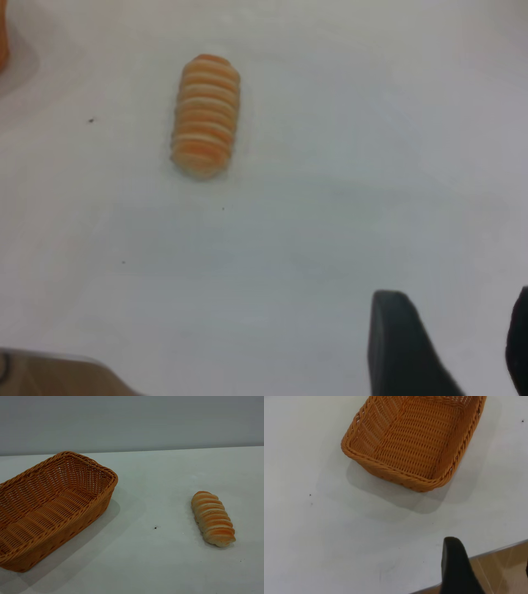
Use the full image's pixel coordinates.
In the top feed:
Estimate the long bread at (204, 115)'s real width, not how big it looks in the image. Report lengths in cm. About 6.3 cm
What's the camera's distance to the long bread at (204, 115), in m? About 0.492 m
